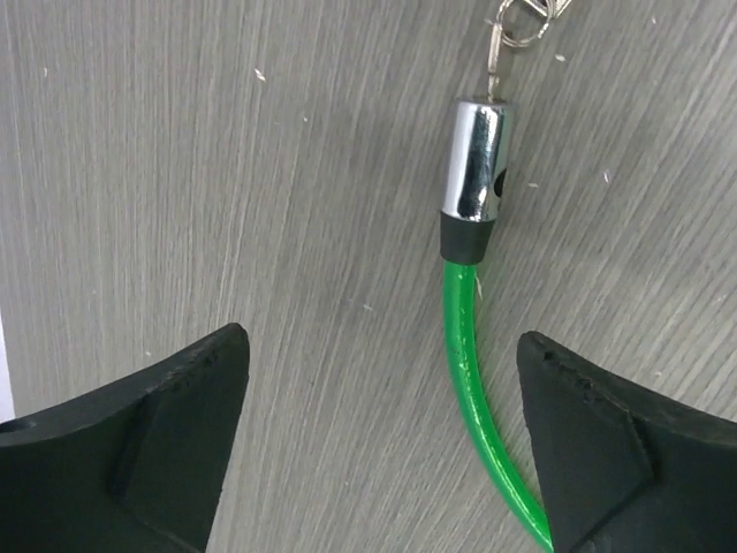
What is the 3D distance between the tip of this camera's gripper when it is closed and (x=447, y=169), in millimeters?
78

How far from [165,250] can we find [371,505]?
186 mm

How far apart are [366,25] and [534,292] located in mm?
120

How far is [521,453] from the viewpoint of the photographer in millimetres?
223

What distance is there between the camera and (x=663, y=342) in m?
0.177

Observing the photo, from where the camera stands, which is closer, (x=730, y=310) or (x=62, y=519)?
(x=62, y=519)

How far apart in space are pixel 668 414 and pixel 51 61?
32.1 cm

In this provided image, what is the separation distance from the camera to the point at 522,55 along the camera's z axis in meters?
0.166

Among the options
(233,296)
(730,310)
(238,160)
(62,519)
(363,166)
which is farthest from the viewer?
(233,296)

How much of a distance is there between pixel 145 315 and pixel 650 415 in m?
0.298

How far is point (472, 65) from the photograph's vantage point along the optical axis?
0.571ft

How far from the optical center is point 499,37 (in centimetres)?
16.6

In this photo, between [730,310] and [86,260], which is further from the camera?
[86,260]

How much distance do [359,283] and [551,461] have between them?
0.130m

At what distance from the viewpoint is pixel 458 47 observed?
0.571 ft

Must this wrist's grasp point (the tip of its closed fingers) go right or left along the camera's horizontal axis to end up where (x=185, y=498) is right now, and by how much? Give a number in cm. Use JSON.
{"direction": "left", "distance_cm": 4.1}

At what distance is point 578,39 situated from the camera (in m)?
0.156

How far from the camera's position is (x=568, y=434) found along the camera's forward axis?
0.105 m

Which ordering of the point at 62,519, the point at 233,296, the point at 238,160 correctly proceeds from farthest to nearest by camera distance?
the point at 233,296
the point at 238,160
the point at 62,519

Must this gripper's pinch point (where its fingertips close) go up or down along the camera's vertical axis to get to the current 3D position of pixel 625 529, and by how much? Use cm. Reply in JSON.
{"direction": "down", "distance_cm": 2.3}

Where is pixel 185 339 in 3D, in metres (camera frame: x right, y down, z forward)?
(-0.110, 0.038, 0.304)

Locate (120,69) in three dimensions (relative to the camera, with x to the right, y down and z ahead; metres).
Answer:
(-0.123, -0.102, 0.250)

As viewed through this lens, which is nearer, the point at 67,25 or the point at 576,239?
the point at 576,239

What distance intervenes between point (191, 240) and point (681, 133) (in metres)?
0.228

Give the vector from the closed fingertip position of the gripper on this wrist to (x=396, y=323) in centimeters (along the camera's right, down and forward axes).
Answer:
(1.0, 0.3, 7.9)

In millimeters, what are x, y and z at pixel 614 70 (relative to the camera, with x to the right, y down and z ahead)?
(78, -65, 155)

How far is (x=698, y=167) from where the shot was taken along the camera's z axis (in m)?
0.153
